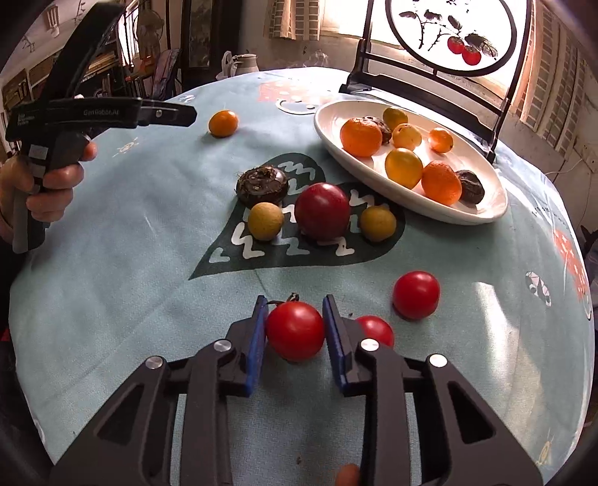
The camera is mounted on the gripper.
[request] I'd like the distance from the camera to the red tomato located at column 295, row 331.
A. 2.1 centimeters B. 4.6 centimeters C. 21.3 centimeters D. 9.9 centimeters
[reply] D
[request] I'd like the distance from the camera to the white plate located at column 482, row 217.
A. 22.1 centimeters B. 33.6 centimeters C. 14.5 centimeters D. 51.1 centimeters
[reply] C
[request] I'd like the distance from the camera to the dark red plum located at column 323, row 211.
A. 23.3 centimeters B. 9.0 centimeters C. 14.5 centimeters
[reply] C
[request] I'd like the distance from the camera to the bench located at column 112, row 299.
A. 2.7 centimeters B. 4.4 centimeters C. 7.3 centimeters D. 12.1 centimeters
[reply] D
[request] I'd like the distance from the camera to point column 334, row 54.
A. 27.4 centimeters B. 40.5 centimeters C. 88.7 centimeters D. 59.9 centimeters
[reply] C
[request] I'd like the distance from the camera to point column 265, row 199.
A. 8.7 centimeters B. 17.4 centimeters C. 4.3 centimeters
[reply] B
